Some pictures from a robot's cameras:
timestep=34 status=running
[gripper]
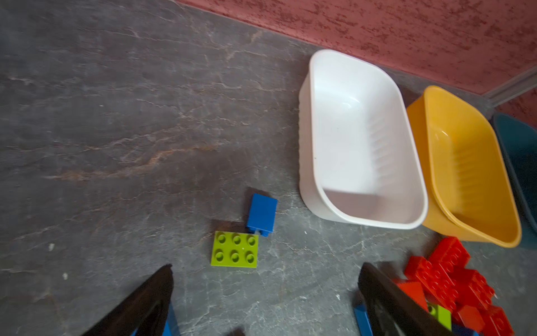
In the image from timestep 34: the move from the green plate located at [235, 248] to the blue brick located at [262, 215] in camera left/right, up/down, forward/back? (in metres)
right by 0.028 metres, up by 0.028 metres and forward by 0.024 metres
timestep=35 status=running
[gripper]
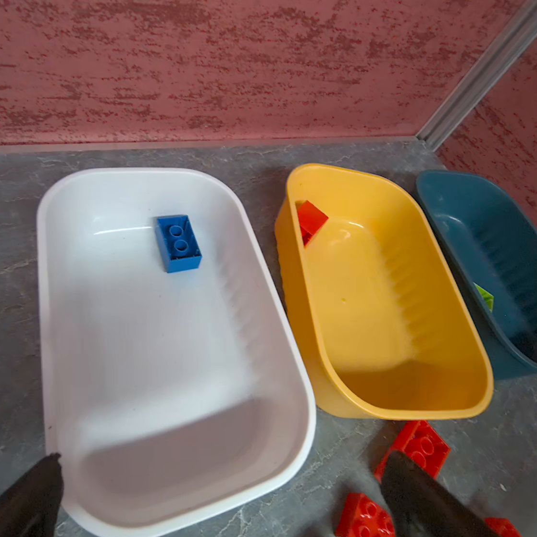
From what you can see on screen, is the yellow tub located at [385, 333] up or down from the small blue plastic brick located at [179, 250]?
down
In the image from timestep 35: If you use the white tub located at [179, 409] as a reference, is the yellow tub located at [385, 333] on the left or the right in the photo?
right
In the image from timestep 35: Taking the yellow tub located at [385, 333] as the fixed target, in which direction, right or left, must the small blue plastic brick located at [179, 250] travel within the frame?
right
